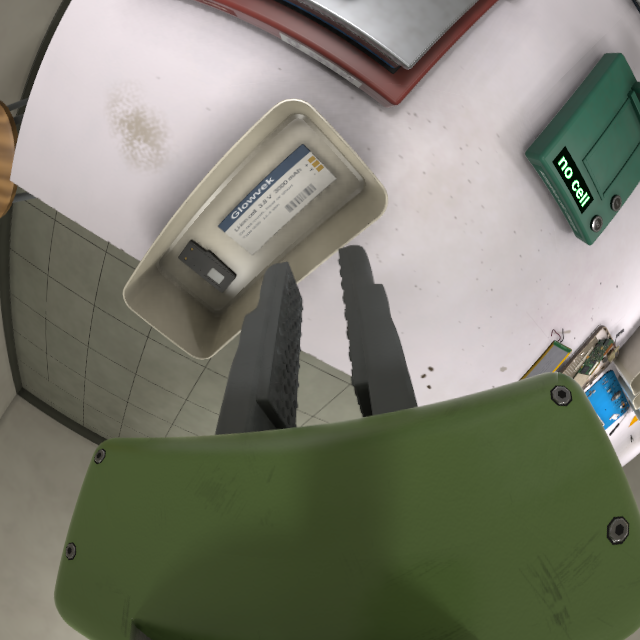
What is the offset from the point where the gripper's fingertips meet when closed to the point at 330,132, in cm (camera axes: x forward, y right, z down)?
(0.5, 0.6, -7.5)

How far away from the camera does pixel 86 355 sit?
1.303 metres

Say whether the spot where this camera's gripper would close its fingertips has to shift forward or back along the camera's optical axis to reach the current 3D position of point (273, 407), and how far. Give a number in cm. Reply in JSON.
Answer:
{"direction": "back", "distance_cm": 6.7}

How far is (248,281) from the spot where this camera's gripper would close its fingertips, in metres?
0.121

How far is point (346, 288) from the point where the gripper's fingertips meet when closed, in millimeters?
48

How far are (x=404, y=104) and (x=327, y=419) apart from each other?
155.3cm

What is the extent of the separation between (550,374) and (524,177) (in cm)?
23.6

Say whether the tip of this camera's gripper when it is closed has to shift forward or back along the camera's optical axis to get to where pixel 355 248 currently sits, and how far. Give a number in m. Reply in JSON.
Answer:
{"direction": "back", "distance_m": 0.025}

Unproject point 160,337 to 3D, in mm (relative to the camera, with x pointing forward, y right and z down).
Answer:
(1234, -709, 78)

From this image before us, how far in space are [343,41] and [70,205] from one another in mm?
256

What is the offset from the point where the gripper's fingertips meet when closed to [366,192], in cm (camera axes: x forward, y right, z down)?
(5.4, 3.2, -5.9)

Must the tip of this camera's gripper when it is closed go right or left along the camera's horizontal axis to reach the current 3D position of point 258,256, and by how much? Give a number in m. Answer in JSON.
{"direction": "left", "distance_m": 0.048}

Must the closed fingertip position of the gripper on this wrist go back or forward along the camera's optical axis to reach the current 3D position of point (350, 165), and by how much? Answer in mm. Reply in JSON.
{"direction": "forward", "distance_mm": 52}

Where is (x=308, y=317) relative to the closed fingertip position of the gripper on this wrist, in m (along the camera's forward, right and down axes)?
(0.130, -0.010, 0.027)

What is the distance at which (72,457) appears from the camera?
1.513m

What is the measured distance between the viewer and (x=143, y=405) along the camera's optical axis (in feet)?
4.994

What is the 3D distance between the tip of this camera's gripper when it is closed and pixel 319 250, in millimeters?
52

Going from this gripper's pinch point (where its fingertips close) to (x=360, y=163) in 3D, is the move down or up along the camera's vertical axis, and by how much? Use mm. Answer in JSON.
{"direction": "up", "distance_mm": 56}

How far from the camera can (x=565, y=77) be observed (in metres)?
0.137

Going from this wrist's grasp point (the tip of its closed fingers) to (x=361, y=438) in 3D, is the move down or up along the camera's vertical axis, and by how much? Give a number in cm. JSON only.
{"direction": "down", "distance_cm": 4.7}
